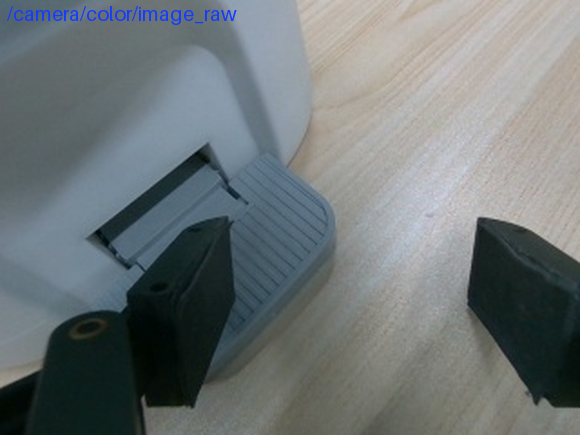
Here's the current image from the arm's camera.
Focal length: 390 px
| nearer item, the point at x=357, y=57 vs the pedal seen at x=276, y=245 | the pedal seen at x=276, y=245 |
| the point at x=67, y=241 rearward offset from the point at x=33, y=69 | 3.1 centimeters |
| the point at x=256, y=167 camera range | 13.3 centimeters |
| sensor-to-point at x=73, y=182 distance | 9.5 centimeters |
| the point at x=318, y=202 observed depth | 12.4 centimeters |
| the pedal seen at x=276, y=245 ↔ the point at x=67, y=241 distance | 5.4 centimeters |
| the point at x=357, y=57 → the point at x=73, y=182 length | 13.4 centimeters |
